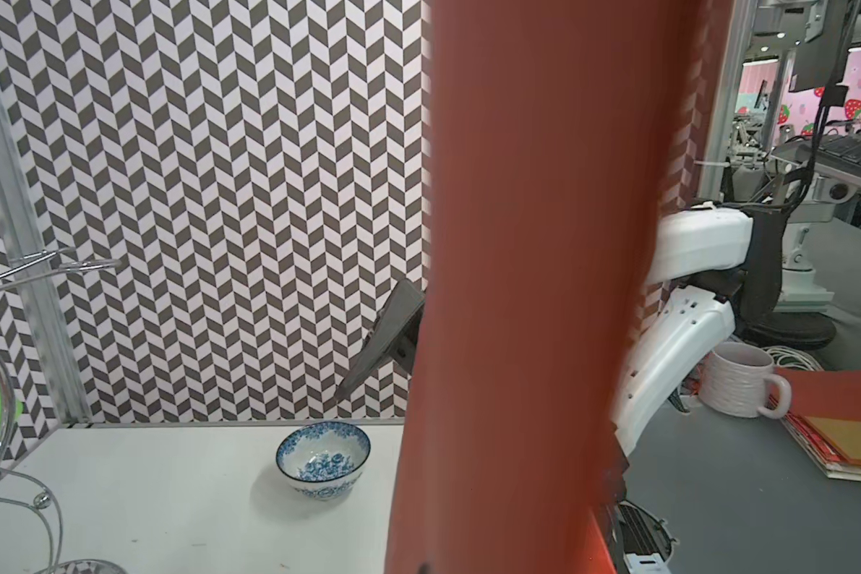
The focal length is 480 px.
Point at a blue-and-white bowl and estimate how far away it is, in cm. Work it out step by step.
Pixel: (324, 454)
Edges: (305, 494), (335, 421)
Apparent span = √((335 − 305)² + (494 − 421)²) = 79 px
Actual span ≈ 10.8 cm
Depth = focal length × actual span / apparent span = 480 × 10.8 / 79 = 65.6 cm
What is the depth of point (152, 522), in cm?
58.3
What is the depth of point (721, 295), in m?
0.52
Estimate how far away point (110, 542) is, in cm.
55.7
